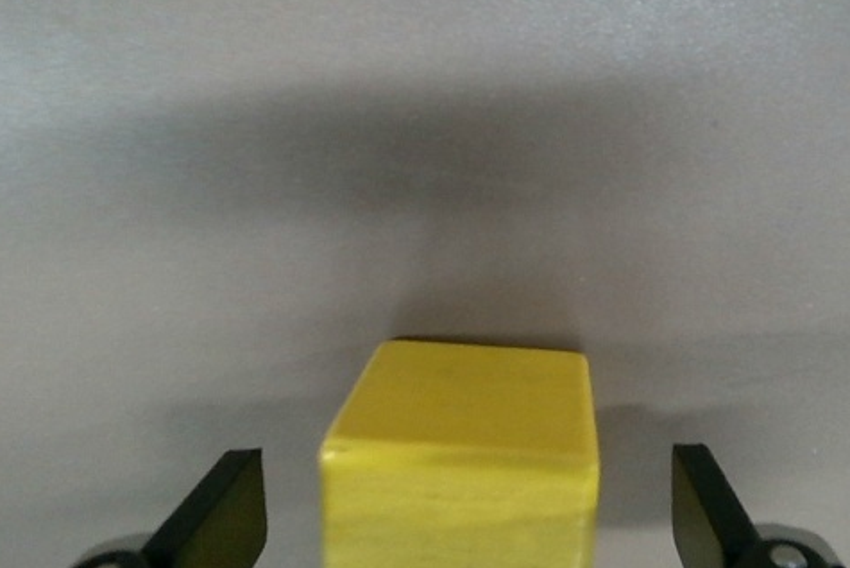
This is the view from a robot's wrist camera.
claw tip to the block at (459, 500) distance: 1.4 inches
